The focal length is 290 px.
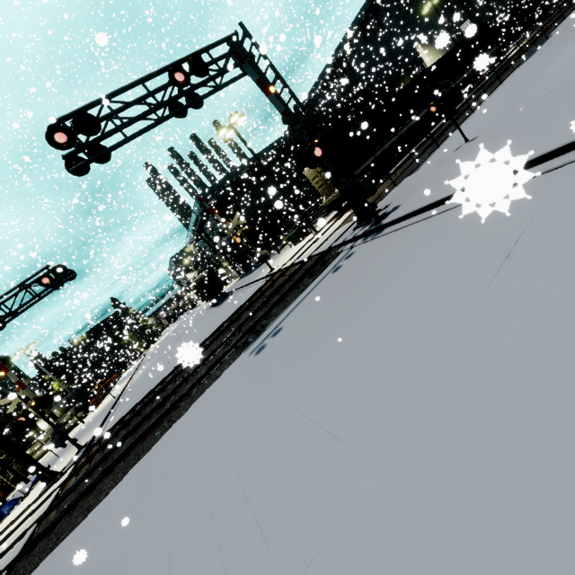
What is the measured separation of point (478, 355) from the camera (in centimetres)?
342

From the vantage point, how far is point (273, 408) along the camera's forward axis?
5.78 meters

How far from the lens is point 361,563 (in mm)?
2521

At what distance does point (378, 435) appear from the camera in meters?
3.49

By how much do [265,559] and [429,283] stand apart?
484 cm

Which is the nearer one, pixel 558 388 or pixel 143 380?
pixel 558 388

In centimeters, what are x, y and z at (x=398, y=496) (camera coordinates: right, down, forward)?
(107, 201, 276)

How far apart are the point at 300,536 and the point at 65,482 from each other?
14.8 m

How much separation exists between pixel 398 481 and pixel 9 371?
69.1ft

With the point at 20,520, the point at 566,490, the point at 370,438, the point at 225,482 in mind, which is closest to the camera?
the point at 566,490

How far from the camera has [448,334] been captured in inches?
158

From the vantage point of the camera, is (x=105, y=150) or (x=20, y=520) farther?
(x=20, y=520)

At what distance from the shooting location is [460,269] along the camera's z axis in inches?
201

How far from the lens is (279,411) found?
18.1 feet

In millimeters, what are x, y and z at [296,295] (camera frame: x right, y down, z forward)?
(388, 314, 11812)

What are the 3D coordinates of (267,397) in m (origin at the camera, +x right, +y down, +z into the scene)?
(-0.44, 2.42, 6.33)

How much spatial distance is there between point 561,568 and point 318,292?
8470 millimetres

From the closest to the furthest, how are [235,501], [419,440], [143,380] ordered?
[419,440] → [235,501] → [143,380]

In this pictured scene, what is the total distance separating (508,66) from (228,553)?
31.6 metres

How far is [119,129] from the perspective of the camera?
8.91 metres

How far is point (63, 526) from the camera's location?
27.9 feet

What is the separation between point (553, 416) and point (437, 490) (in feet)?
3.82

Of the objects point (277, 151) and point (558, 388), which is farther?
point (277, 151)
